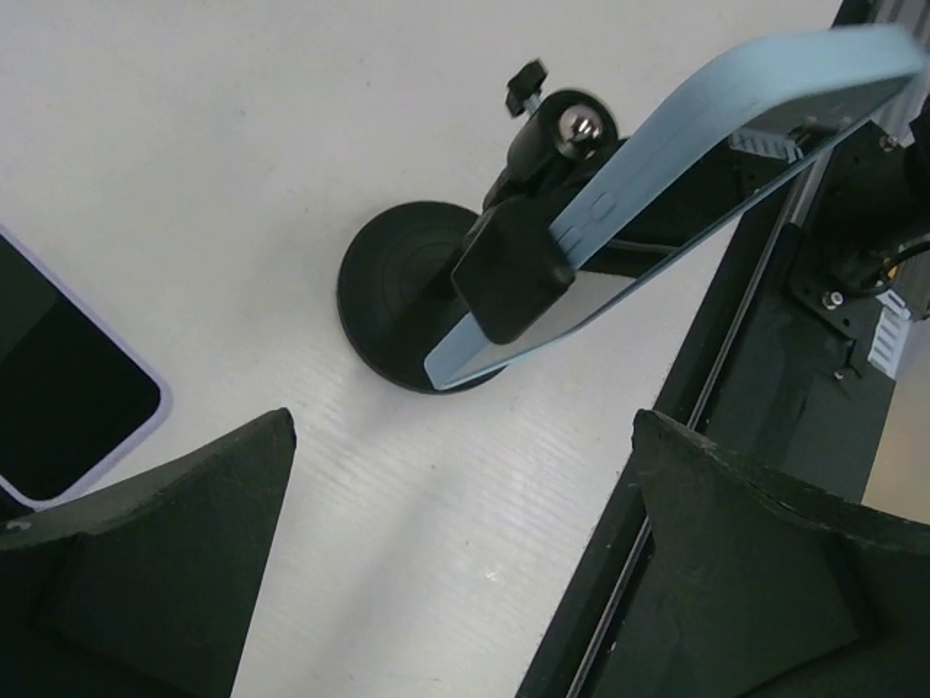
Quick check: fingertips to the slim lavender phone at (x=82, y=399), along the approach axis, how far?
6.7 centimeters
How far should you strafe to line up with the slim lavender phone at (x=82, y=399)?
Left 17.4 centimeters
